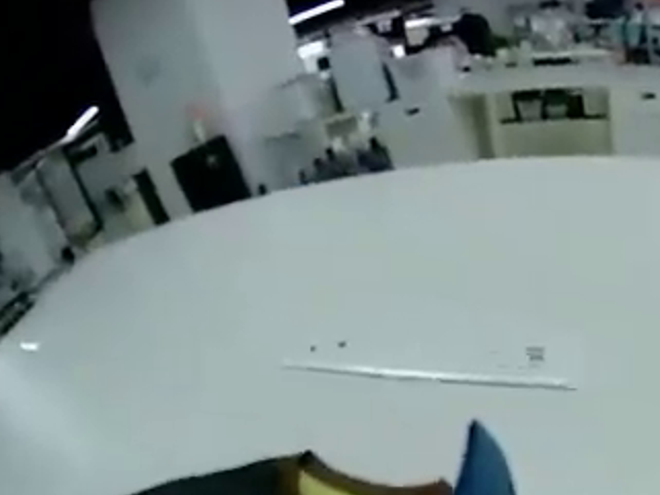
point 379,101 depth from viewpoint: 2.32 m
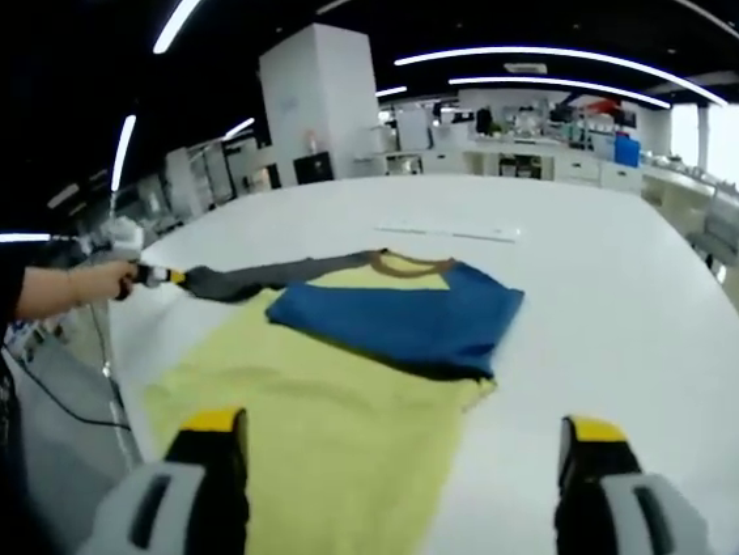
point 521,220 depth from viewpoint: 0.50 m
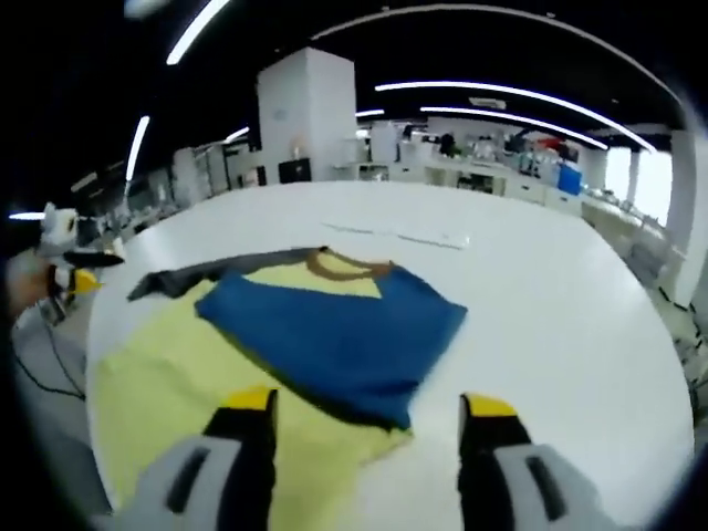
point 352,479 depth from viewpoint: 0.10 m
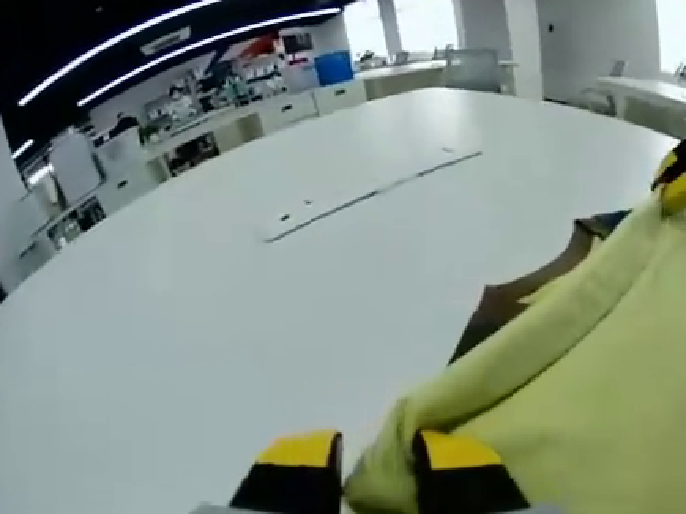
point 272,319 depth from viewpoint: 0.22 m
